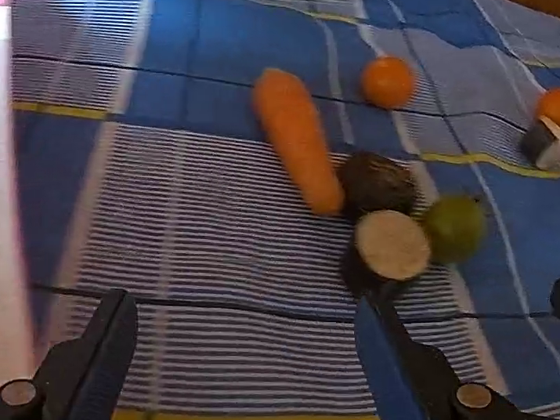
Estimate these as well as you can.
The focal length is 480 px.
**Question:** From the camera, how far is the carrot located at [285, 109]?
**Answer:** roughly 245 mm

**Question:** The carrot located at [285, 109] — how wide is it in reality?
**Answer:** roughly 25 mm

